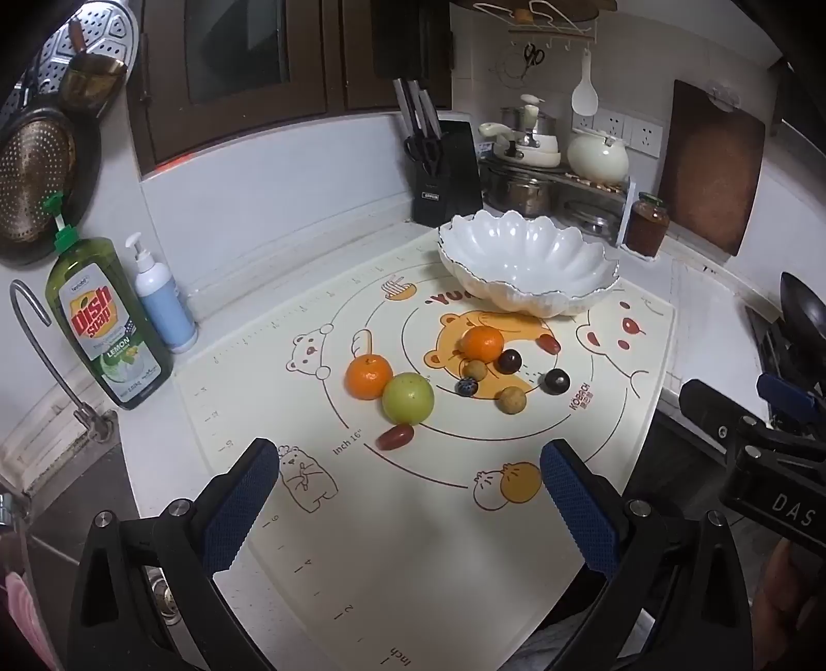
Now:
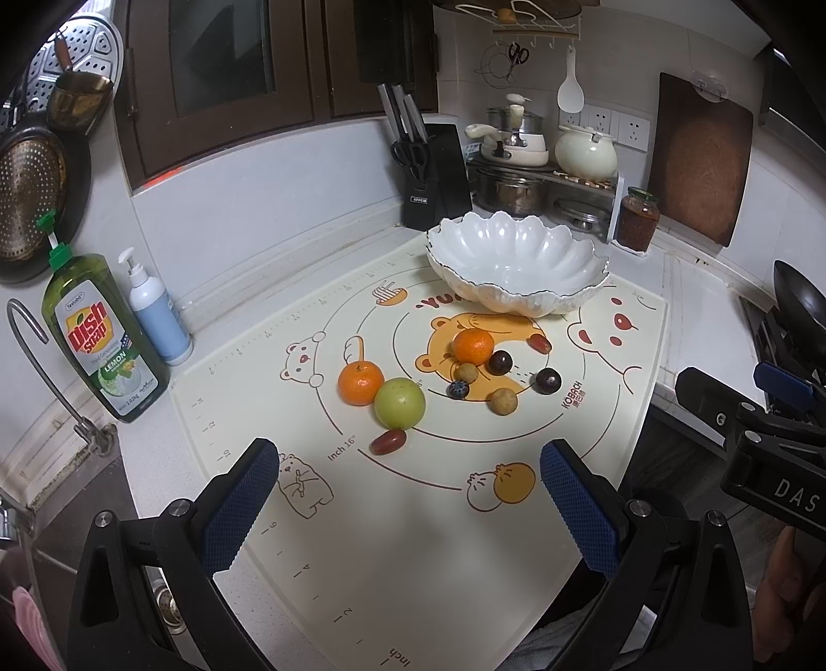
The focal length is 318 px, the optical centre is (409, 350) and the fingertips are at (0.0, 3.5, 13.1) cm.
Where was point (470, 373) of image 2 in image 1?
[479, 370]
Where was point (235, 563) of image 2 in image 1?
[235, 561]
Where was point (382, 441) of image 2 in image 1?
[389, 436]
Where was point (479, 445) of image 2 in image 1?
[486, 443]
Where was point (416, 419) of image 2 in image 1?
[425, 415]
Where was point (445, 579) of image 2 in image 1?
[449, 577]
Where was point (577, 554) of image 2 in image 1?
[580, 557]
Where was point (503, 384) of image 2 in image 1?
[512, 383]
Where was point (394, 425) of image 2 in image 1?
[402, 419]
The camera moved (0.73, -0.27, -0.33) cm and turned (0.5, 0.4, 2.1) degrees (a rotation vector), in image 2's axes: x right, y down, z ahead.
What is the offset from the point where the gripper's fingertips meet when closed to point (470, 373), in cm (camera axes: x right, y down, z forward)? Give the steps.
In image 1: (479, 370)
Lens distortion: small
Without the rotation = (479, 370) rotated by (-0.5, -0.4, -2.1) degrees = (477, 370)
Parallax in x = 477 - 470 = 7 px, too small to triangulate
Estimated depth ≈ 33.2 cm
Right of the camera = (x - centre x) × depth / focal length = (470 - 409) × 33.2 / 318 = 6.4 cm
Down from the camera = (y - centre y) × depth / focal length = (373 - 350) × 33.2 / 318 = 2.4 cm
From the fingertips = (right, down, depth) - fingertips = (6.4, 2.4, 33.2) - (0.0, 3.5, 13.1) = (6.4, -1.1, 20.1) cm
Between the fingers? no
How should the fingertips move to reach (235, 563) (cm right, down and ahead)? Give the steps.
In image 1: (235, 561)
Lens distortion: too large to triangulate
Estimated depth ≈ 20.0 cm
Right of the camera ≈ -15.2 cm
Down from the camera ≈ 18.5 cm
From the fingertips = (right, down, depth) - fingertips = (-15.2, 18.5, 20.0) - (0.0, 3.5, 13.1) = (-15.2, 15.0, 6.9) cm
Between the fingers? no
